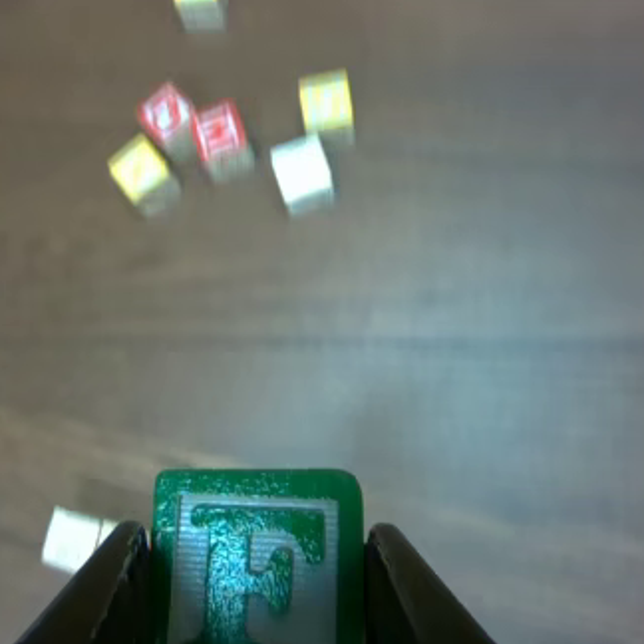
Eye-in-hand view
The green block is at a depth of 3.6 inches.
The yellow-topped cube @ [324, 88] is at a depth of 15.3 inches.
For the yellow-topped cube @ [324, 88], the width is 1.2 inches.
